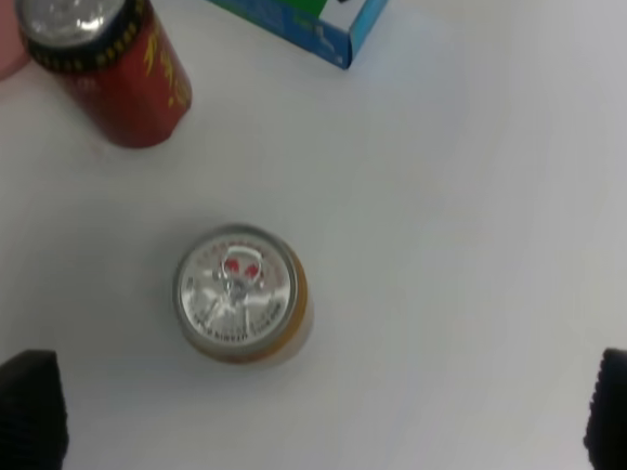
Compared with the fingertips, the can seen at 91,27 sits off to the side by 10.8 cm left.
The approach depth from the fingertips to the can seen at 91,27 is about 22.5 cm.
